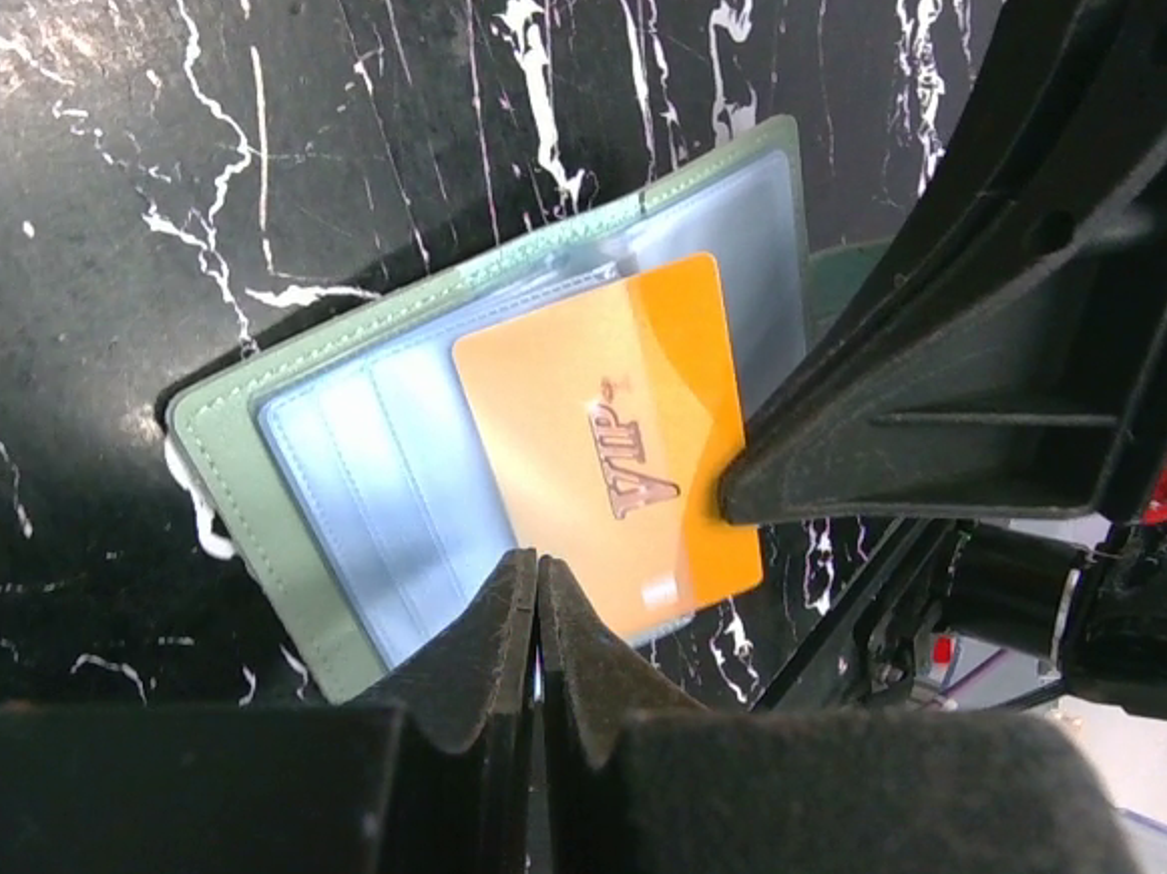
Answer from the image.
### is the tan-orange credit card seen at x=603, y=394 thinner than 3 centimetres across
No.

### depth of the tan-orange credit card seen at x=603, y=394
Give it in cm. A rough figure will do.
16

